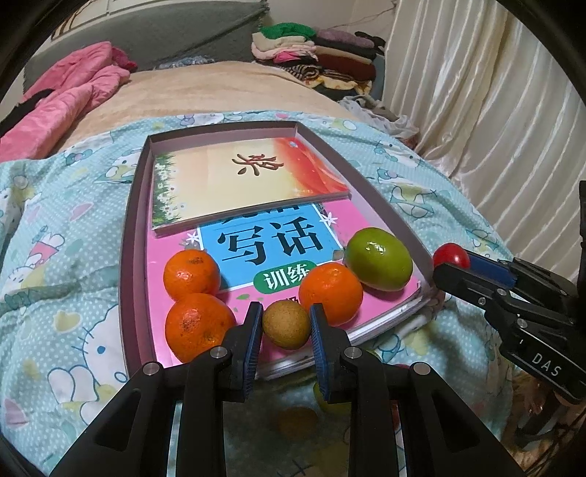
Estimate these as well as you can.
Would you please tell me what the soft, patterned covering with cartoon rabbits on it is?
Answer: A bed sheet
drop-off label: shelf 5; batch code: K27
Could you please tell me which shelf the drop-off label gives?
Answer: Shelf 5
What's the distance to the small brown fruit at (286,323) from the camera position? (Unit: inches) Digits only.
Answer: 4.1
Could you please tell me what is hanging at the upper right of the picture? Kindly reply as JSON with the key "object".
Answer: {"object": "curtain"}
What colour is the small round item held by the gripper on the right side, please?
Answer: The small round item is red.
